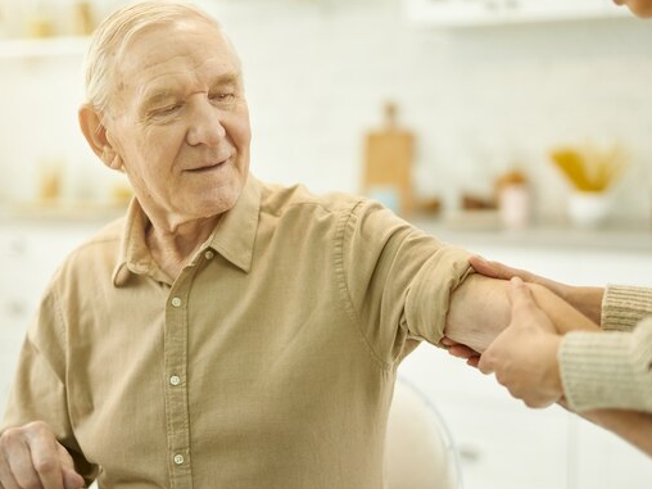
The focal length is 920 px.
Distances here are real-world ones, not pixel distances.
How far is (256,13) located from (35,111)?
1.41m

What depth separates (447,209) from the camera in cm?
394

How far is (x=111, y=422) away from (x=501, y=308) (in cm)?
61

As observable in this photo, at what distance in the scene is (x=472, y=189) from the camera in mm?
3899

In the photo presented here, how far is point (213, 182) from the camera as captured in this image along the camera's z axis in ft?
4.50

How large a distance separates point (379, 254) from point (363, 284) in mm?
48

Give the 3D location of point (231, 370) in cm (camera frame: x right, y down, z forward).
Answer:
(-14, 18, 132)

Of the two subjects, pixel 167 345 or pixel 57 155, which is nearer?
pixel 167 345

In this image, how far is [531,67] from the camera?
3.74 m

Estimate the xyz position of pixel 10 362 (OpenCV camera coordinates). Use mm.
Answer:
(-1415, 530, 4112)

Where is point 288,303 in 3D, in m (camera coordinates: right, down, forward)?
(-0.06, 0.09, 1.35)

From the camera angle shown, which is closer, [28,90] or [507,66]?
[507,66]

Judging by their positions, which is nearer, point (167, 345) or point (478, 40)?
point (167, 345)

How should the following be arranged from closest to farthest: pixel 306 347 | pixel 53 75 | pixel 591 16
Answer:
pixel 306 347, pixel 591 16, pixel 53 75

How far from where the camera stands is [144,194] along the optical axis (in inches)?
57.4

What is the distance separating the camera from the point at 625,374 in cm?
93

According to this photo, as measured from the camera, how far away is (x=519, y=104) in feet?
12.4

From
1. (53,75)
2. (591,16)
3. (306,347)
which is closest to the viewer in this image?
(306,347)

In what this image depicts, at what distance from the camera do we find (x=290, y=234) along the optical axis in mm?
1402

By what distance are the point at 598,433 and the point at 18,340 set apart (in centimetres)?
251

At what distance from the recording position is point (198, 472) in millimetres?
1313

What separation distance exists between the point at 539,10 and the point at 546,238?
0.86 metres

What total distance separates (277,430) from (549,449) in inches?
79.0
